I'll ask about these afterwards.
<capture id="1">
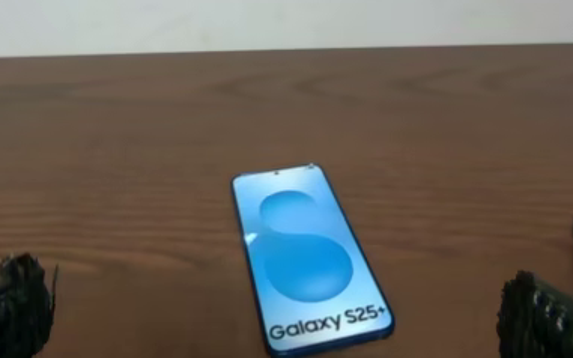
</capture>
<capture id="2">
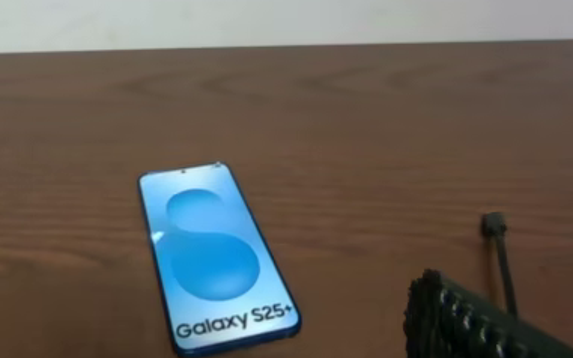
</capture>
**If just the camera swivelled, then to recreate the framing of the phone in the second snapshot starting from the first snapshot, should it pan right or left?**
Right

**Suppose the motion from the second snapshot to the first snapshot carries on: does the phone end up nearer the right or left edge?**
Right

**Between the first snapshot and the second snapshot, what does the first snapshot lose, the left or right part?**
Right

